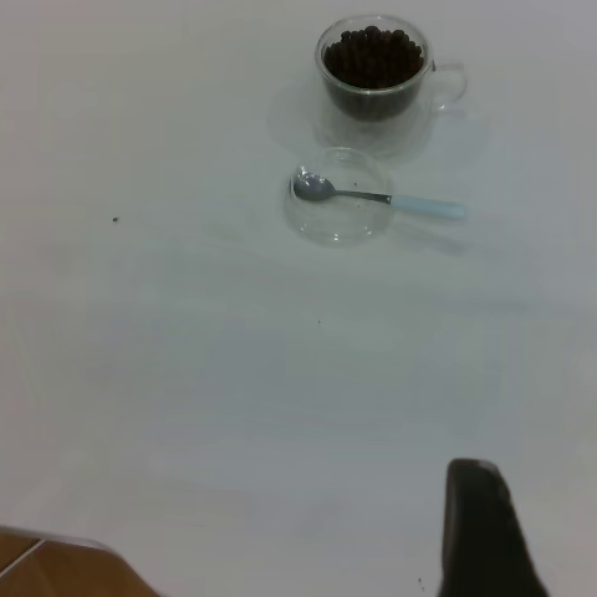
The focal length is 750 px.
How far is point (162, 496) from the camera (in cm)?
47.1
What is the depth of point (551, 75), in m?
0.65
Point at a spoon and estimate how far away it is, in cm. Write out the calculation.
Pixel: (312, 187)
Edges: (292, 181), (452, 218)
Span in pixels = √((452 − 292)² + (218 − 181)²) = 164 px
Real span ≈ 12.7 cm
Depth = focal length × real span ÷ span in pixels = 750 × 12.7 ÷ 164 = 58.1 cm
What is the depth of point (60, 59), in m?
0.68
